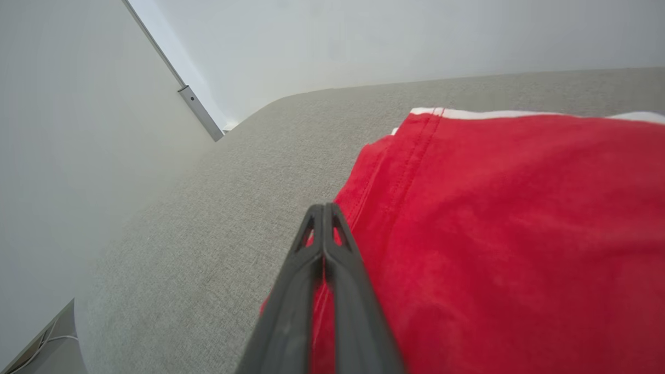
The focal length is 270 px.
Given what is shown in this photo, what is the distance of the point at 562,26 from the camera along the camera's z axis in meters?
0.344

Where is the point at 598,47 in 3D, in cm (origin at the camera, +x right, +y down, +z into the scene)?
(33.9, -17.9, 33.4)

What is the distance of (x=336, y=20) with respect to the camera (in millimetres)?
523

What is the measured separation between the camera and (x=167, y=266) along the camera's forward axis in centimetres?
26.5

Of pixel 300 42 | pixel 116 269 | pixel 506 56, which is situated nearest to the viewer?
pixel 116 269

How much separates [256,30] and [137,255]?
1.863 feet

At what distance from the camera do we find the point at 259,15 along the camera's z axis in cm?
62.1

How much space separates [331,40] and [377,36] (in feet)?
0.339

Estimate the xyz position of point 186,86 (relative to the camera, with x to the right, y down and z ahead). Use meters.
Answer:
(-0.526, -0.363, 0.989)

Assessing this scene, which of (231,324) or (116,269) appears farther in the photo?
(116,269)

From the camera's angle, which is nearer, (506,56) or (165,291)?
(165,291)

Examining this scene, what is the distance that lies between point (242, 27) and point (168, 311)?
0.675 metres

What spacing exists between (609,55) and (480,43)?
0.160 meters

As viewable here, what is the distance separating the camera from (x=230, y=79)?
0.822 meters

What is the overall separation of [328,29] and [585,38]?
16.10 inches

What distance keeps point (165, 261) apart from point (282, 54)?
544 mm

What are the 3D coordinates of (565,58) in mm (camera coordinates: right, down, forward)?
(316, -175, 362)

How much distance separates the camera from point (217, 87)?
0.885 metres

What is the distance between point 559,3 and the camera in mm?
334

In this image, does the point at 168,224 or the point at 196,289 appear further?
the point at 168,224

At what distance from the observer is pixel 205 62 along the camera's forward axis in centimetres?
84.8

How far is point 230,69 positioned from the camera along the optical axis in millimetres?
794

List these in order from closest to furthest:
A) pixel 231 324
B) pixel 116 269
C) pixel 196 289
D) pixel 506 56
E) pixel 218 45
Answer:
pixel 231 324
pixel 196 289
pixel 116 269
pixel 506 56
pixel 218 45
